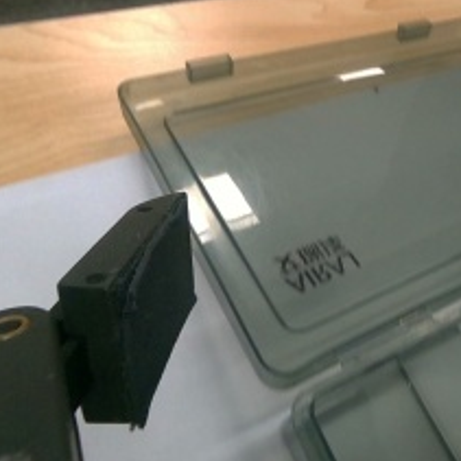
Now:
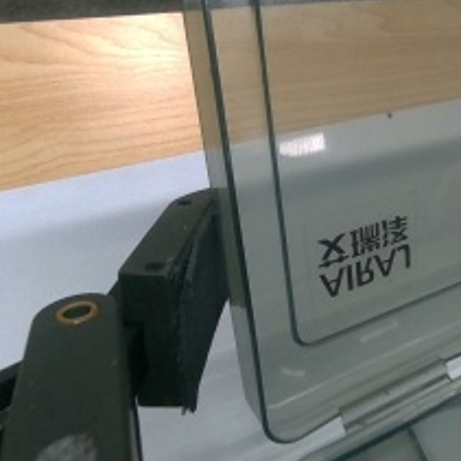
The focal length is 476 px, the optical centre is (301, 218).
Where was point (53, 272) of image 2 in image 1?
[75, 250]
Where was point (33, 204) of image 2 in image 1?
[52, 191]
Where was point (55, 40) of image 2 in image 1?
[57, 38]
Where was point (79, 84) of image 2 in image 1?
[82, 78]
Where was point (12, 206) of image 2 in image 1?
[33, 194]
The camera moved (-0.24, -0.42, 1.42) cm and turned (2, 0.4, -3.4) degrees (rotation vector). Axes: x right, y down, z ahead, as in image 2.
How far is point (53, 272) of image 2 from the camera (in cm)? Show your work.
Match in image 1: (75, 250)
Lens distortion: small
With the camera's turn undone = (75, 250) rotated by (-2, -0.4, 3.4) degrees = (68, 253)
Parallax in y = 253 - 272 = -19 px
Pixels from centre = 253 - 218 = 35 px
Depth = (focal length * move down - pixels from centre * move ahead) / parallax = (476 * (-0.42) - 35 * 1.42) / (-19) = (-199.92 - 49.7) / (-19) = -249.62 / (-19) = 13.1 cm
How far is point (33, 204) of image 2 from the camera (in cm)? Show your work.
Match in image 1: (52, 191)
Lens distortion: small
With the camera's turn undone = (52, 191) rotated by (-2, -0.4, 3.4) degrees = (50, 193)
Parallax in x = 50 - 33 = 17 px
Pixels from centre = 50 - 301 = -251 px
Depth = (focal length * move right - pixels from centre * move ahead) / parallax = (476 * (-0.24) - (-251) * 1.42) / 17 = (-114.24 - (-356.42)) / 17 = 242.18 / 17 = 14.2 cm
